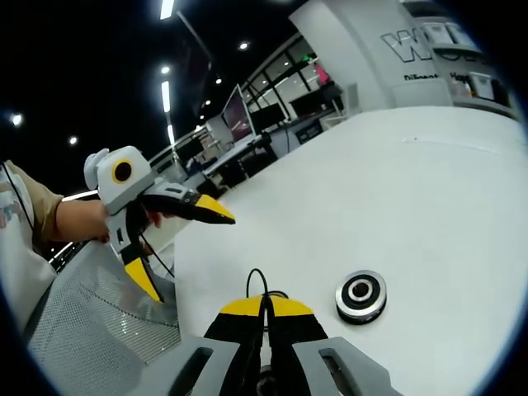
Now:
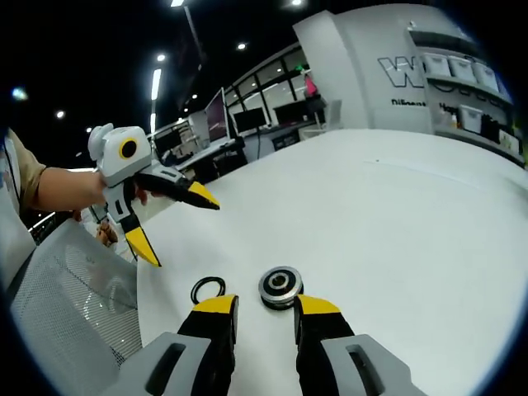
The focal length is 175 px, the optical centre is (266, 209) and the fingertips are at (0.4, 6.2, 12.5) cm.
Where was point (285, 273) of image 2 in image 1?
[367, 280]
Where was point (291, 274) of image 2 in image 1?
[374, 281]
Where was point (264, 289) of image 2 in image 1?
[342, 300]
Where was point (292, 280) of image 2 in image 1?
[376, 288]
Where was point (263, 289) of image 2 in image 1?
[341, 300]
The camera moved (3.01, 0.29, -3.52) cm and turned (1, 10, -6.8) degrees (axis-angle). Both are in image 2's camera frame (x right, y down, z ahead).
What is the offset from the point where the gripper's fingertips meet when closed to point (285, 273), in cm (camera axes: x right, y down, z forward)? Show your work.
Same point in image 1: (367, 280)
Lens distortion: too large to triangulate
Depth ≈ 15.8 cm
Right of the camera ≈ 1.9 cm
Down from the camera ≈ 6.1 cm
From the fingertips = (right, down, depth) - fingertips = (1.9, 6.1, 15.8) - (0.4, 6.2, 12.5) = (1.5, -0.1, 3.3) cm
Between the fingers? no
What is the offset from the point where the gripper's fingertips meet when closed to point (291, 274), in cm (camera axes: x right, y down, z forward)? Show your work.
Same point in image 1: (374, 281)
Lens distortion: too large to triangulate
Depth ≈ 15.6 cm
Right of the camera ≈ 2.4 cm
Down from the camera ≈ 6.1 cm
From the fingertips = (right, down, depth) - fingertips = (2.4, 6.1, 15.6) - (0.4, 6.2, 12.5) = (2.0, -0.1, 3.1) cm
Between the fingers? no
